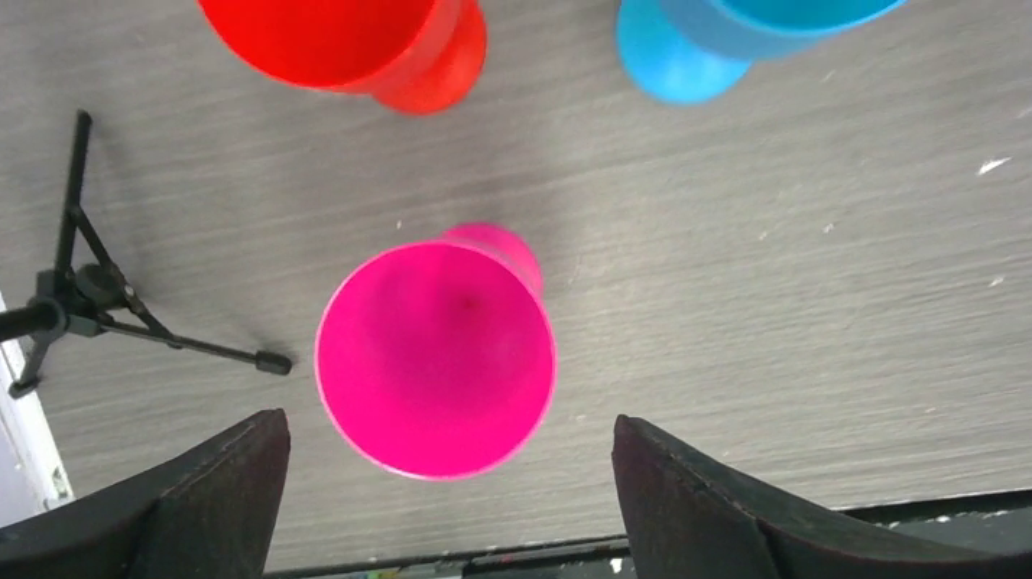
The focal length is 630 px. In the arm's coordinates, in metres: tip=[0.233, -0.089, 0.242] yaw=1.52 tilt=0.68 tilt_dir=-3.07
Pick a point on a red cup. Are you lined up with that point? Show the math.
Red cup: at (286, 39)
Going straight down, the gripper lands at: (483, 322)
Error right in the picture ≈ -0.063 m
Error up in the picture ≈ 0.108 m
Picture right, in the arm's axes = (cos(yaw), sin(yaw)) = (cos(1.52), sin(1.52)) = (0.051, 0.999)
Picture up, in the arm's axes = (-sin(yaw), cos(yaw)) = (-0.999, 0.051)
Move = error right × picture right + error up × picture up = -0.063 × (0.051, 0.999) + 0.108 × (-0.999, 0.051) = (-0.111, -0.057) m
New position = tip + move = (0.233, -0.089) + (-0.111, -0.057) = (0.122, -0.146) m
Distance to move = √((-0.111)² + (-0.057)²) = 0.125 m
Lined up (within 0.02 m)? 0.125 ≥ 0.02, so no
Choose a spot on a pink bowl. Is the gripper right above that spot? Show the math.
Pink bowl: at (435, 350)
Going straight down, the gripper lands at: (483, 322)
Error right in the picture ≈ -0.022 m
Error up in the picture ≈ -0.012 m
Picture right, in the arm's axes = (cos(yaw), sin(yaw)) = (cos(1.52), sin(1.52)) = (0.051, 0.999)
Picture up, in the arm's axes = (-sin(yaw), cos(yaw)) = (-0.999, 0.051)
Move = error right × picture right + error up × picture up = -0.022 × (0.051, 0.999) + (-0.012) × (-0.999, 0.051) = (0.011, -0.023) m
New position = tip + move = (0.233, -0.089) + (0.011, -0.023) = (0.244, -0.112) m
Distance to move = √(0.011² + (-0.023)²) = 0.025 m
Lined up (within 0.02 m)? 0.025 ≥ 0.02, so no
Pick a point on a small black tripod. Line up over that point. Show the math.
Small black tripod: at (91, 289)
Going straight down, the gripper lands at: (483, 322)
Error right in the picture ≈ -0.205 m
Error up in the picture ≈ 0.014 m
Picture right, in the arm's axes = (cos(yaw), sin(yaw)) = (cos(1.52), sin(1.52)) = (0.051, 0.999)
Picture up, in the arm's axes = (-sin(yaw), cos(yaw)) = (-0.999, 0.051)
Move = error right × picture right + error up × picture up = -0.205 × (0.051, 0.999) + 0.014 × (-0.999, 0.051) = (-0.024, -0.204) m
New position = tip + move = (0.233, -0.089) + (-0.024, -0.204) = (0.209, -0.293) m
Distance to move = √((-0.024)² + (-0.204)²) = 0.205 m
Lined up to begin with (within 0.02 m)? 0.205 ≥ 0.02, so no
